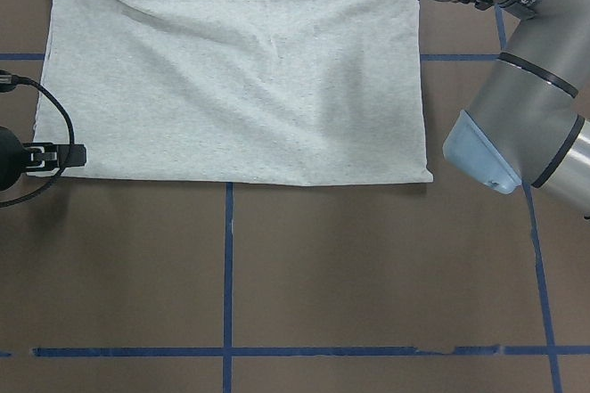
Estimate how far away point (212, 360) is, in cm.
75.5
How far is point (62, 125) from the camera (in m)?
0.841
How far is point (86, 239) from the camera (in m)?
0.803
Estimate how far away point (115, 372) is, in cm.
74.8
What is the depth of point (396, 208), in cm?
82.3
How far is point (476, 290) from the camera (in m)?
0.788
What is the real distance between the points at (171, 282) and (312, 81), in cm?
33.5
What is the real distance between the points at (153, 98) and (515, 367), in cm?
57.5
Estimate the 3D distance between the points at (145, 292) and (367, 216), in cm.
30.2
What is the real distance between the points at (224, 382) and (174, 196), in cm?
23.9
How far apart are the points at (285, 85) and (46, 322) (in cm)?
43.9
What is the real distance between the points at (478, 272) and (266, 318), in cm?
27.6
